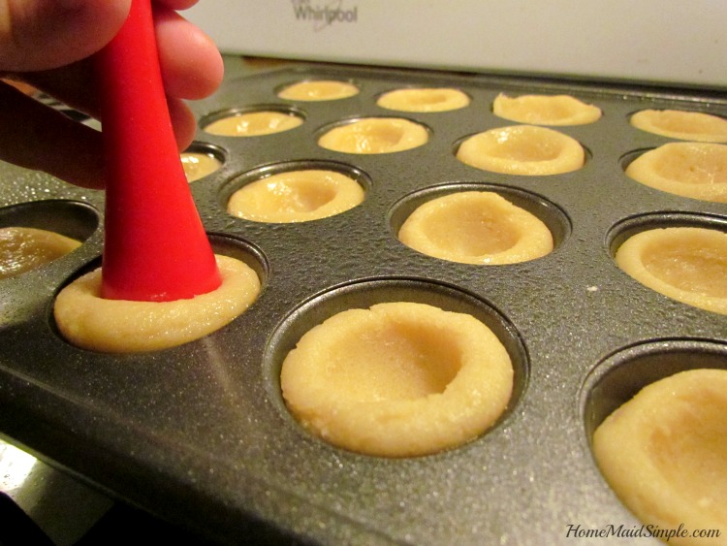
Query: The cookie dough ball near column 398, row 380: how long?
A. 4.2 cm
B. 2.1 cm
Result: A.
